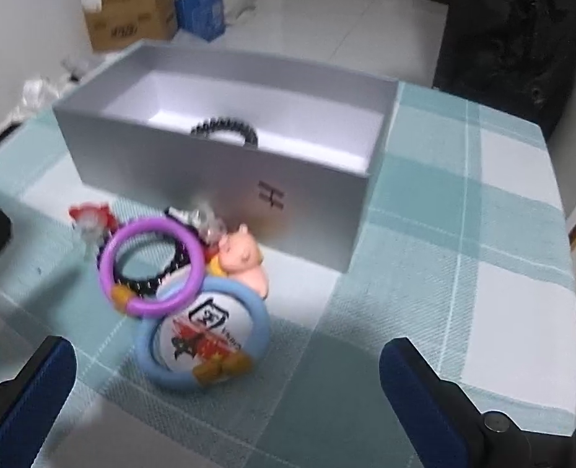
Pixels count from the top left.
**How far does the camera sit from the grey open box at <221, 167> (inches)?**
6.6 inches.

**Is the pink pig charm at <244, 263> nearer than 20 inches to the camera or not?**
Yes.

